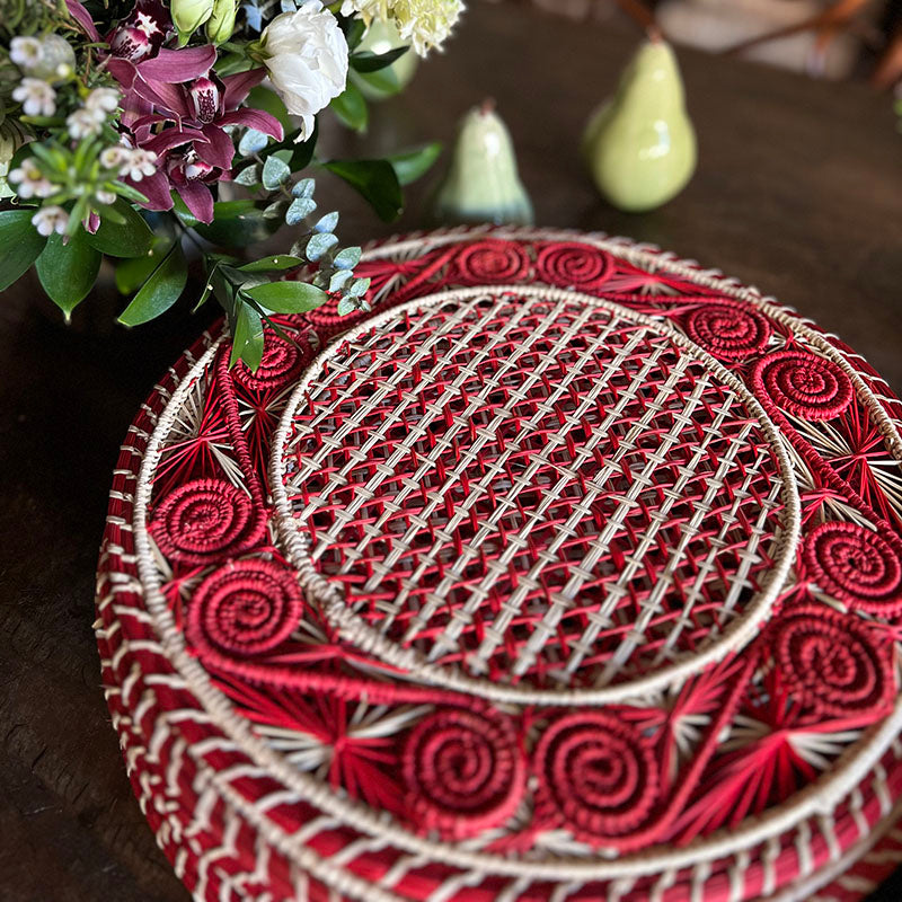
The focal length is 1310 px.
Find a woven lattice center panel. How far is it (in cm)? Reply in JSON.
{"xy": [533, 488], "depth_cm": 57.6}
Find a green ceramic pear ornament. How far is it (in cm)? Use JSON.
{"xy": [642, 133], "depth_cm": 81.1}
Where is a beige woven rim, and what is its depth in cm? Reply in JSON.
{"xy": [527, 691], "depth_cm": 51.1}
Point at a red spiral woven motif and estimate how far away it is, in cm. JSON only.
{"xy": [462, 772], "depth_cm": 49.2}
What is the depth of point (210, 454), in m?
0.587
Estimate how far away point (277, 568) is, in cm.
54.4
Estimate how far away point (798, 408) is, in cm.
61.5
